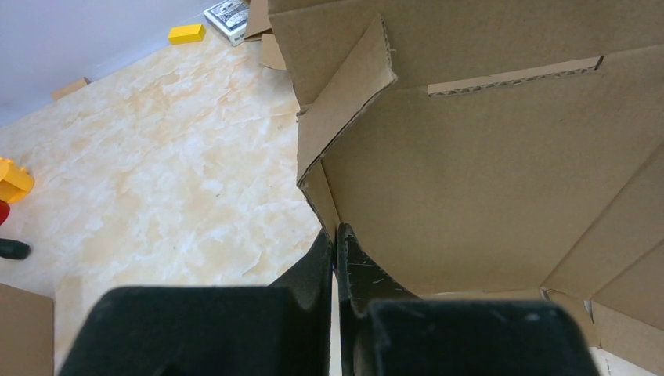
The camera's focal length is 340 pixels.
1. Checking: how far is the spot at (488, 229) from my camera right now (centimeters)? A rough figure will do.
About 17cm.
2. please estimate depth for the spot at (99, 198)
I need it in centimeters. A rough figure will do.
Close to 37cm.
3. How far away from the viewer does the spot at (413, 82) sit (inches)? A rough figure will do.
The spot at (413, 82) sits about 4in away.
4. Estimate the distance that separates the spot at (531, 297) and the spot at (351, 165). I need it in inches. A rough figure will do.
roughly 8in
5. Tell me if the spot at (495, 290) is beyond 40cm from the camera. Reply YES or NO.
NO.
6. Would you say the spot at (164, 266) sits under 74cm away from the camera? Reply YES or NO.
YES.
